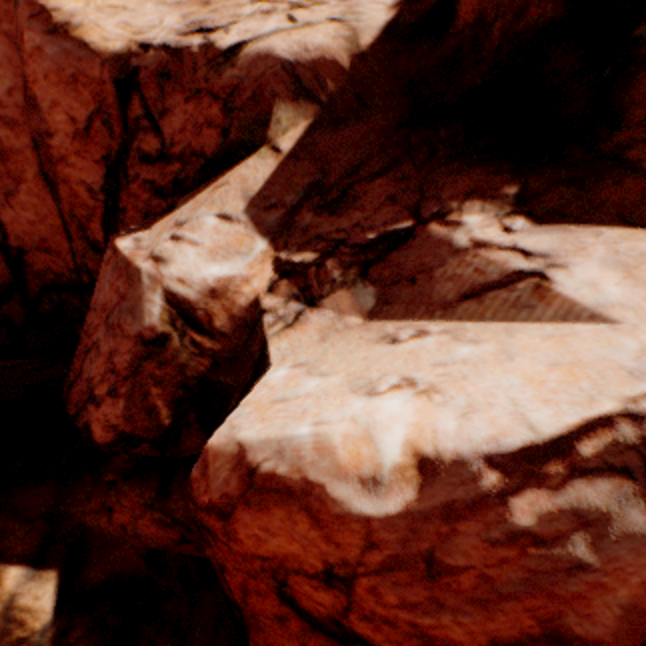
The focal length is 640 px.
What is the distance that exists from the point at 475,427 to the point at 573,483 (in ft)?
3.82

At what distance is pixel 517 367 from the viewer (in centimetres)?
799

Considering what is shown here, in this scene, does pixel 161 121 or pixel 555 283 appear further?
pixel 161 121

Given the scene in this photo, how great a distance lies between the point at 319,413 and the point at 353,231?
5.23 m

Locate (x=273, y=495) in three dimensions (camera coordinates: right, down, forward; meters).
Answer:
(-0.57, 1.96, 6.97)

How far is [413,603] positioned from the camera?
21.2 feet

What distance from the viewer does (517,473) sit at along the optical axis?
644cm

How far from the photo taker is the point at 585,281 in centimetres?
962

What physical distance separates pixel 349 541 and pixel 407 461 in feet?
3.44

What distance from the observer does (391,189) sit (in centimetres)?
1289

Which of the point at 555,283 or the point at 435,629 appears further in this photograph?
the point at 555,283

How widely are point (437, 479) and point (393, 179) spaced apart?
7922 mm

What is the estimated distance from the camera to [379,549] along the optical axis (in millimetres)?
6358

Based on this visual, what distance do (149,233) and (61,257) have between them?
21.7ft

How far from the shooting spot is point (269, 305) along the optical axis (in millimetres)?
11284

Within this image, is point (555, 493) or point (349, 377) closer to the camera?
point (555, 493)

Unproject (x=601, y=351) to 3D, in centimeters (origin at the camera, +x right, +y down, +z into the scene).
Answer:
(341, 41, 813)

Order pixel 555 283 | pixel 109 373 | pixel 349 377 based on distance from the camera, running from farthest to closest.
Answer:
pixel 109 373 > pixel 555 283 > pixel 349 377

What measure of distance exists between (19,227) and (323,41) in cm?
1009

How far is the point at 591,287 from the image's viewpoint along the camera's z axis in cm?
947

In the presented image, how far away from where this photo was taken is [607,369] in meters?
7.76

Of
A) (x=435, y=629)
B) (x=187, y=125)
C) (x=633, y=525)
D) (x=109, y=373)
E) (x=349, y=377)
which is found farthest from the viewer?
(x=187, y=125)

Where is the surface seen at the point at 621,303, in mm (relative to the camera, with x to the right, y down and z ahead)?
(4026, -198, 9053)
